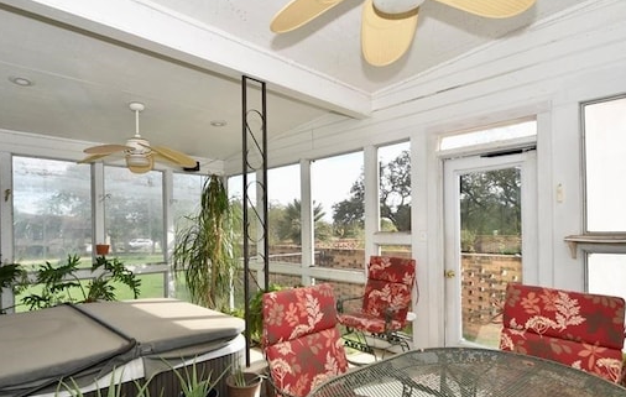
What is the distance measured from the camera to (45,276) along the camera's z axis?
13.4ft

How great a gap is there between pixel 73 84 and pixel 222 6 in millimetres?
1827

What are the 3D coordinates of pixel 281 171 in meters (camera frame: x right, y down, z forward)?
(-0.48, -0.41, 5.63)

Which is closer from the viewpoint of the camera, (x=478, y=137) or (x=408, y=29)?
(x=408, y=29)

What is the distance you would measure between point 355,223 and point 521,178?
6.03 ft

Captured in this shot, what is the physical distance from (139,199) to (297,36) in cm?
382

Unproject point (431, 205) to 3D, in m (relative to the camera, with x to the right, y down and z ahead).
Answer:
(1.14, 0.07, 3.75)

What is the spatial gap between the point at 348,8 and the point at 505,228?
7.41ft

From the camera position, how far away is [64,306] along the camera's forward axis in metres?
3.78

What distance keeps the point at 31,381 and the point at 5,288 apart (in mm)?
2918

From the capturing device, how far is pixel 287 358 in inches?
75.4

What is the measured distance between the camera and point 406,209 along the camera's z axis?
160 inches

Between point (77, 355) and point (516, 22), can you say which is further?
point (516, 22)

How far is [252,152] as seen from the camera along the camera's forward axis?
5823 millimetres

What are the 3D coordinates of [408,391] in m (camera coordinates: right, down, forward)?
(0.38, 0.77, 1.53)

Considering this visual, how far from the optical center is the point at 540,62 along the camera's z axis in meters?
3.13

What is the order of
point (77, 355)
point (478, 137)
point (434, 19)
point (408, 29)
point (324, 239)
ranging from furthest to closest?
point (324, 239) → point (478, 137) → point (434, 19) → point (77, 355) → point (408, 29)

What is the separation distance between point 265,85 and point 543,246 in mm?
2613

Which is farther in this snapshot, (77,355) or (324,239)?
(324,239)

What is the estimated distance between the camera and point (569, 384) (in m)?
1.58

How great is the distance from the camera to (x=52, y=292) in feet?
14.0

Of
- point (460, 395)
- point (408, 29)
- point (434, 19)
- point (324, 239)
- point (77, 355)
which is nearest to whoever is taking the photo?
point (460, 395)

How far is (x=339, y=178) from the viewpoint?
4804 mm
